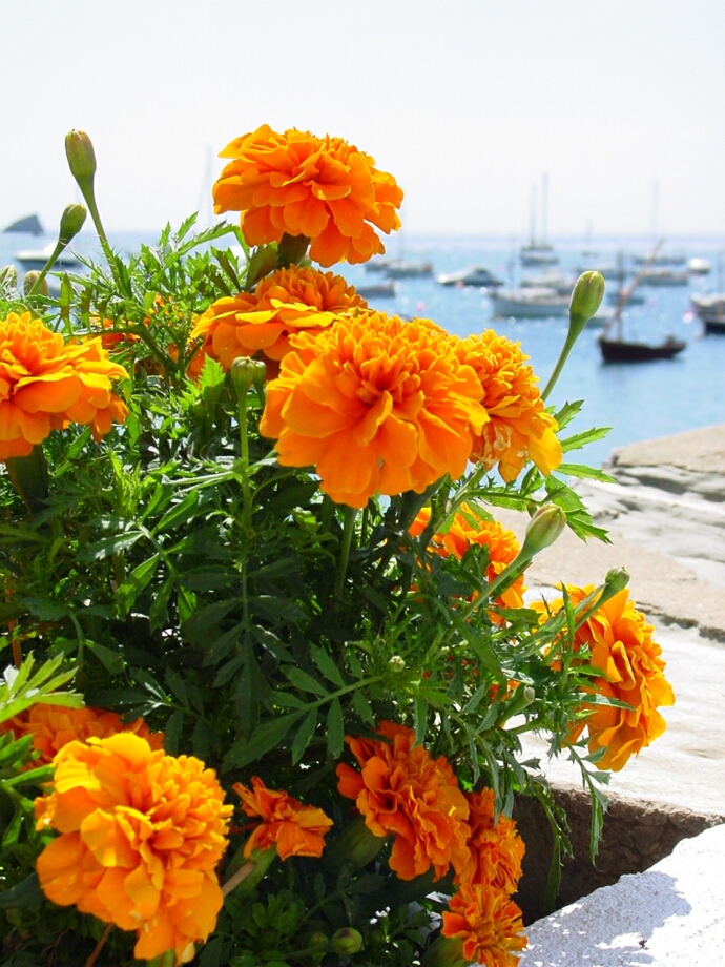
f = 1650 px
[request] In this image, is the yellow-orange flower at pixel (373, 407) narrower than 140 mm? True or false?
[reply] true
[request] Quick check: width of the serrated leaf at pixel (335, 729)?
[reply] roughly 5 mm
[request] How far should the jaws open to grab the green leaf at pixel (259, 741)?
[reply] roughly 7 mm
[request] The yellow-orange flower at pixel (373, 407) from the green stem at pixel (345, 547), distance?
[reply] roughly 67 mm
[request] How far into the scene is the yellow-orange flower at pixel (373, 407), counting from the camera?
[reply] roughly 459 mm
